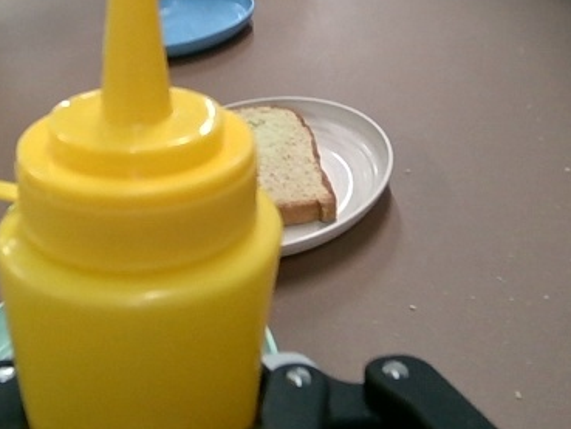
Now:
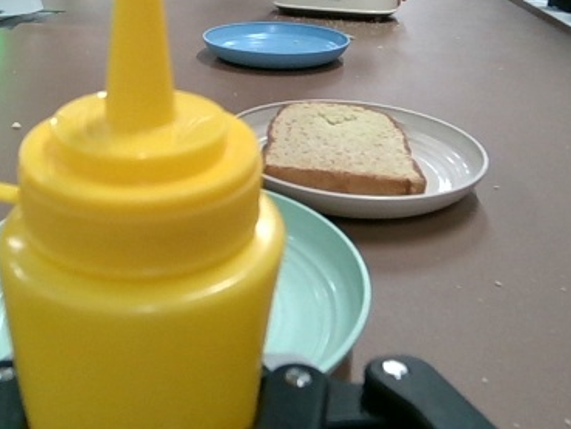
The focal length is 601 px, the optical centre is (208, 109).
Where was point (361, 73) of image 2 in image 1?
[271, 37]
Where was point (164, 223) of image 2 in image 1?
moved
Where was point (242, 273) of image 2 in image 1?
moved
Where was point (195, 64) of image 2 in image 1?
hidden
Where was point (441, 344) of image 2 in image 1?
hidden
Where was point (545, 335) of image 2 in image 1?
[457, 364]
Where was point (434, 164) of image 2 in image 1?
[345, 162]
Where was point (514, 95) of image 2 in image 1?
[422, 30]
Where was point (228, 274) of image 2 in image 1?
moved
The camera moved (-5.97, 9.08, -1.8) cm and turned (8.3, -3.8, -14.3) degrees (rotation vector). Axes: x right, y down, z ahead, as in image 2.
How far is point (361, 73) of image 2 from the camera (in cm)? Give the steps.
In image 1: (271, 37)
Lens distortion: small
Without the rotation = (271, 37) rotated by (-8.3, 3.8, 14.3) degrees = (316, 146)
Disparity in y = 146 − 73 = 73 px
Pixels from centre = 146 − 109 = 37 px
Depth = (focal length × move down − pixels from centre × move ahead) ÷ disparity = (601 × 9.08 − 37 × (-1.8)) ÷ 73 = (5457.08 − (-66.6)) ÷ 73 = 5523.68 ÷ 73 = 75.7 cm
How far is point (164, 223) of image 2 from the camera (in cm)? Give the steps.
In image 1: it moved, so can't triangulate
Depth ≈ 8.0 cm
